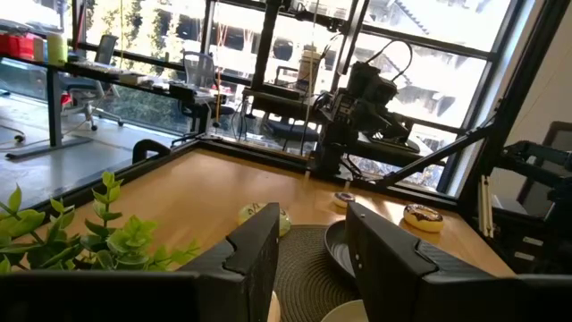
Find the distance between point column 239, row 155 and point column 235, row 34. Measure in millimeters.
2531 millimeters

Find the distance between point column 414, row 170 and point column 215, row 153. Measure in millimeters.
507 millimeters

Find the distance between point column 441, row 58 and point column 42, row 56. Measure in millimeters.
3146 millimeters

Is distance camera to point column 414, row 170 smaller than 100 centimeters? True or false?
true

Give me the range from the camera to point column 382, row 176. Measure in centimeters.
78.6 centimeters

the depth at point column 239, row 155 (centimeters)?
75.4 centimeters

